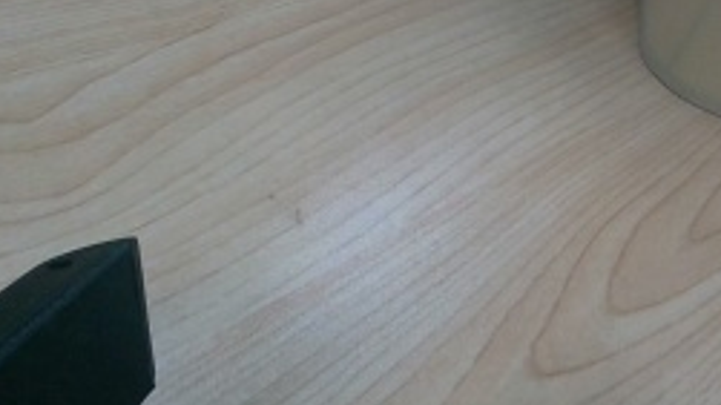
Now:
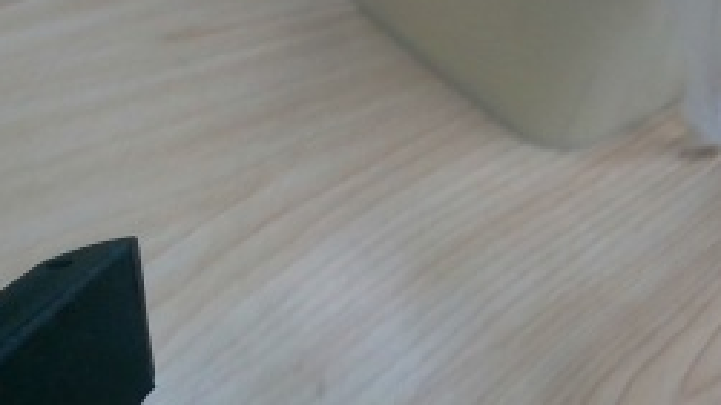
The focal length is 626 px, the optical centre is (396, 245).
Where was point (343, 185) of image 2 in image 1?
[316, 26]
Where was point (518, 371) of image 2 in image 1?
[519, 210]
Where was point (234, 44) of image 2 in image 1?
out of view
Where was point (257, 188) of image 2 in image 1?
[217, 21]
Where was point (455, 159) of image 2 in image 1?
[437, 12]
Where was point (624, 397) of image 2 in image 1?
[633, 239]
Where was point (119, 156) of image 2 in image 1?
out of view
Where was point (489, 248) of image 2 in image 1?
[480, 95]
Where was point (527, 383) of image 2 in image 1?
[529, 221]
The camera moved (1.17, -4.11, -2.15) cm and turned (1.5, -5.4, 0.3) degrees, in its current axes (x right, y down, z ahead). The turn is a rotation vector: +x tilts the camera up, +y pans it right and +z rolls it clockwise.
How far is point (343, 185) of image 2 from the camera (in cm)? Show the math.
Same point in image 1: (316, 26)
Lens distortion: small
Without the rotation = (316, 26) rotated by (-1.5, 5.4, -0.3) degrees = (375, 46)
Disparity in y = 46 - 185 = -139 px
Pixels from centre = 46 - 245 = -199 px
Depth = (focal length × move down - pixels from centre × move ahead) / disparity = (626 × (-4.11) - (-199) × (-2.15)) / (-139) = (-2572.86 - 427.85) / (-139) = -3000.71 / (-139) = 21.6 cm
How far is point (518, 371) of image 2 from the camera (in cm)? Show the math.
Same point in image 1: (519, 210)
Lens distortion: small
Without the rotation = (519, 210) rotated by (-1.5, 5.4, -0.3) degrees = (581, 225)
Disparity in y = 225 - 371 = -146 px
Pixels from centre = 225 - 245 = -20 px
Depth = (focal length × move down - pixels from centre × move ahead) / disparity = (626 × (-4.11) - (-20) × (-2.15)) / (-146) = (-2572.86 - 43) / (-146) = -2615.86 / (-146) = 17.9 cm
